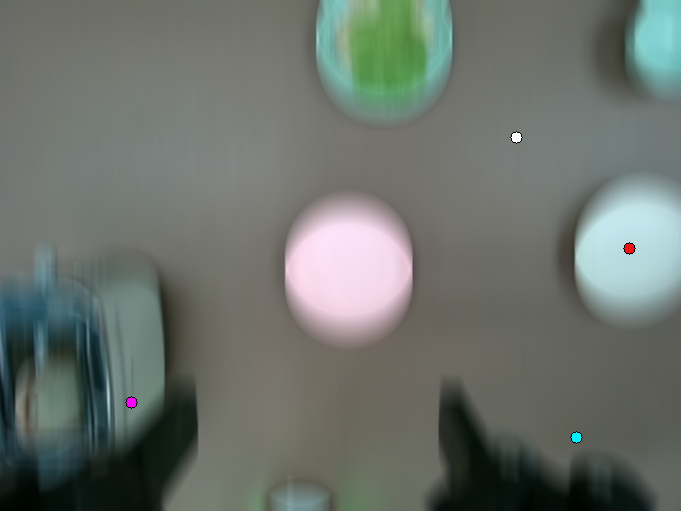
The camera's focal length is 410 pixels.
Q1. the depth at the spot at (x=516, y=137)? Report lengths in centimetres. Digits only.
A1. 63.5

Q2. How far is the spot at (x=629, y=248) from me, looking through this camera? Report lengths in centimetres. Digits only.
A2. 65.1

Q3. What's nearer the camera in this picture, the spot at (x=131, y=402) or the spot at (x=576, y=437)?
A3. spot at (x=131, y=402)

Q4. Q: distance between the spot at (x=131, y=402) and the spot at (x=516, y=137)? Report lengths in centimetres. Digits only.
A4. 68.2

